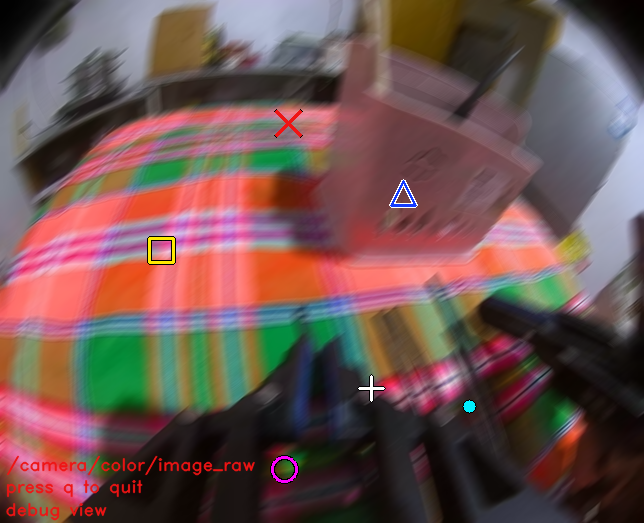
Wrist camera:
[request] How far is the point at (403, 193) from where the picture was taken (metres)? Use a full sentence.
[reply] The point at (403, 193) has a depth from the camera of 0.133 m.
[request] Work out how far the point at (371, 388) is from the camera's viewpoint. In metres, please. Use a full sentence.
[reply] From the lens, the point at (371, 388) is about 0.082 m away.
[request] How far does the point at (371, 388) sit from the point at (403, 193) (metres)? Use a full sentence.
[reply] Going straight from the point at (403, 193) to the point at (371, 388) covers 0.108 m.
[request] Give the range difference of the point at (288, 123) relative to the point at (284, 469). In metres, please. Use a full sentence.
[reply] The depth offset of the point at (288, 123) relative to the point at (284, 469) is 0.200 m.
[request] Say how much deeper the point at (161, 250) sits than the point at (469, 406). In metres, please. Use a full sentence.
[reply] The front-to-back separation from the point at (469, 406) back to the point at (161, 250) is 0.021 m.
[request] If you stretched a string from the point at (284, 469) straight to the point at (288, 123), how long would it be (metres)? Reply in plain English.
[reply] Straight-line distance, the point at (284, 469) to the point at (288, 123): 0.368 m.
